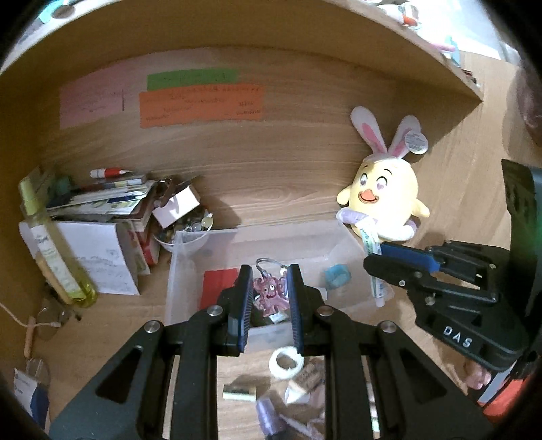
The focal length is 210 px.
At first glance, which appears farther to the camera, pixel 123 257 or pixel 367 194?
pixel 367 194

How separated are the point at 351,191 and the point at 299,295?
37.2cm

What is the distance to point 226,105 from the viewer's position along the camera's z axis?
0.978 feet

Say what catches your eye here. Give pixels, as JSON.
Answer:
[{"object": "clear plastic storage bin", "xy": [190, 267]}, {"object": "flat purple octopus-shaped keychain charm", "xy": [271, 295]}]

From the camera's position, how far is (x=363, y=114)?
13.49 inches

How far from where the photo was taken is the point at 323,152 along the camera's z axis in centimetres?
39.6

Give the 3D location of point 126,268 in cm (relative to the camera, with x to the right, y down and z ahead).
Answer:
(-19.4, 6.5, 22.7)

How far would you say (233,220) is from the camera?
422 mm

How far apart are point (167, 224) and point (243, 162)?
170 mm

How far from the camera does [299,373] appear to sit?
0.583ft

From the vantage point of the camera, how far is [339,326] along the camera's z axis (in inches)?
2.58

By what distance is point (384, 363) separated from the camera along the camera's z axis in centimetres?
4.9

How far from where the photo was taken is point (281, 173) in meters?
0.398

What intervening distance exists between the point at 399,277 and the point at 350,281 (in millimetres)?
187

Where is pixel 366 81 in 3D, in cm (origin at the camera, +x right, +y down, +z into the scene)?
(19.3, -28.1, 32.4)

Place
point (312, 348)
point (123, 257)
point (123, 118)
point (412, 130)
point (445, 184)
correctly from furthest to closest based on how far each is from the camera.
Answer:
point (412, 130)
point (445, 184)
point (123, 118)
point (123, 257)
point (312, 348)

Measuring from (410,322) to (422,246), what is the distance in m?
0.193
